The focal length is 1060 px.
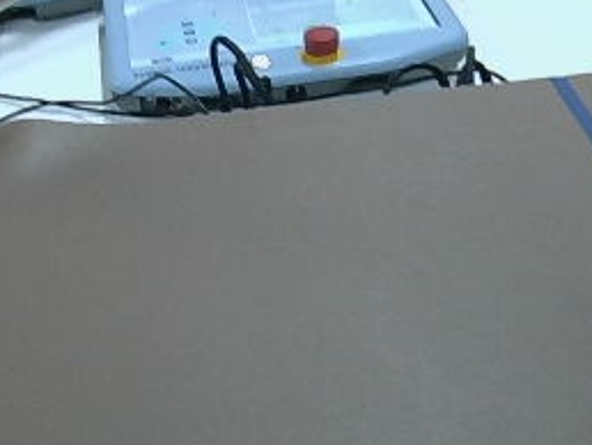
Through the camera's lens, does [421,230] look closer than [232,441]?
No

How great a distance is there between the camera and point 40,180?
0.602m

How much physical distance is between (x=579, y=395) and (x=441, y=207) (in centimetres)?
14.9

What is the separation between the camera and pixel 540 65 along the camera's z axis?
925 millimetres

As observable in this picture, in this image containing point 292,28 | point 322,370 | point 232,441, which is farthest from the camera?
point 292,28

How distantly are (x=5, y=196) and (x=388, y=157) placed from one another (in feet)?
0.715

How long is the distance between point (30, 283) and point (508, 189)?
258 mm

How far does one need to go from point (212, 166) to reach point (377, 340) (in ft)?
0.570

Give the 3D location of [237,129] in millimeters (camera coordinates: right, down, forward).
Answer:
(-35, -55, 641)

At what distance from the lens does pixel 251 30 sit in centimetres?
93.0

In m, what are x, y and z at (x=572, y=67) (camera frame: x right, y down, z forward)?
(0.230, -0.128, 0.919)

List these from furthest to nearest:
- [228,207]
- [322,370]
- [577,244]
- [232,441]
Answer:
[228,207] > [577,244] > [322,370] > [232,441]

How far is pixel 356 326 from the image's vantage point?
1.612ft

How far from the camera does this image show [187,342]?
485mm

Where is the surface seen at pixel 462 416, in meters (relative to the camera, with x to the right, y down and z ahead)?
(0.069, 0.081, 0.443)

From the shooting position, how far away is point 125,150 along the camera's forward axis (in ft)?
2.059

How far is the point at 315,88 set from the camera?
2.836 feet

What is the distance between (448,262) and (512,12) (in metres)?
0.537

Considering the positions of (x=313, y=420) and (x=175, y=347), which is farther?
(x=175, y=347)

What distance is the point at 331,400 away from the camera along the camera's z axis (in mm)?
452

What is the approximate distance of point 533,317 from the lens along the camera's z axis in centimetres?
49.4

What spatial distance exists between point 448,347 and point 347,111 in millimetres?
219

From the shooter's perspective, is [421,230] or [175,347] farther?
[421,230]
